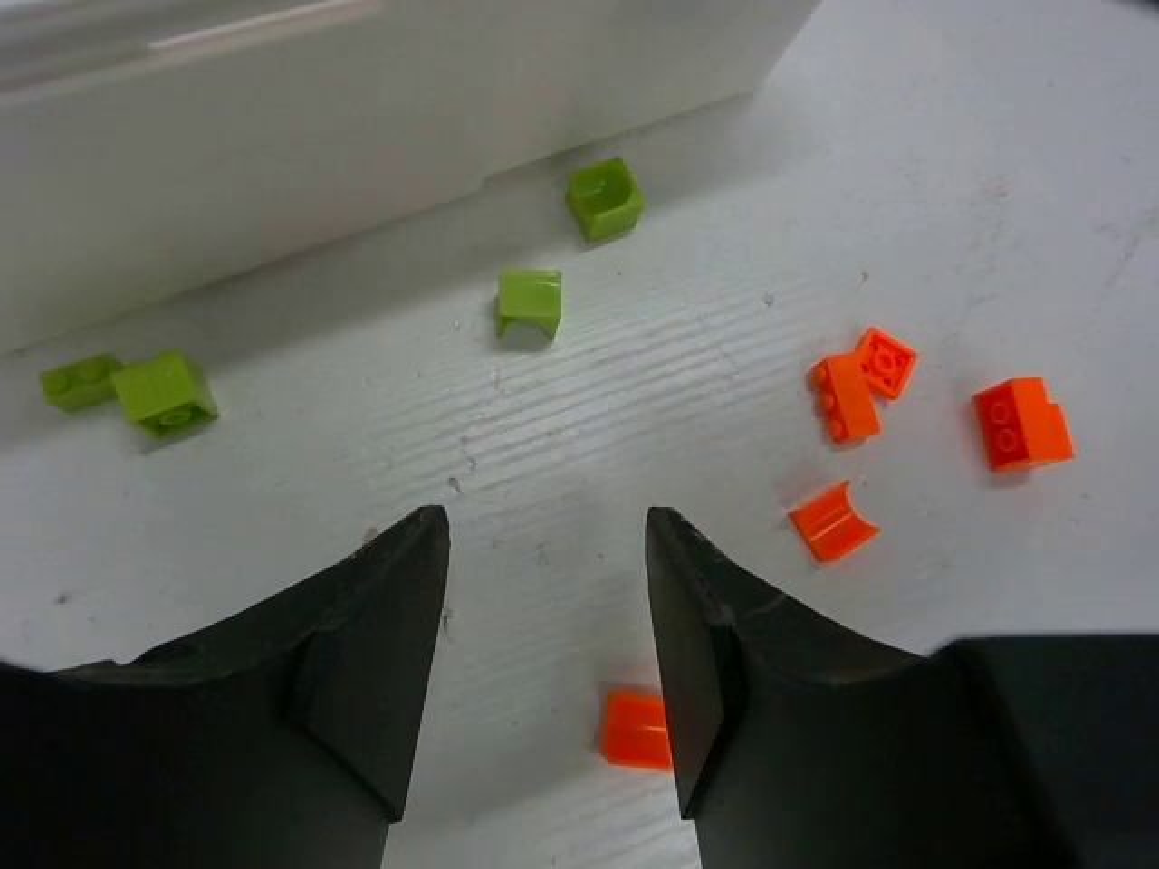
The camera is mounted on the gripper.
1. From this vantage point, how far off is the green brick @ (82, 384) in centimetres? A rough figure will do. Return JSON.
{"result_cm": 17}
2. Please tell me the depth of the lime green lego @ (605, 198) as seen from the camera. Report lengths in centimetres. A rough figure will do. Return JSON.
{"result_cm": 20}
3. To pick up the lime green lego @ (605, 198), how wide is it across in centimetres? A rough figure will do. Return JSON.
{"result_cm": 2}
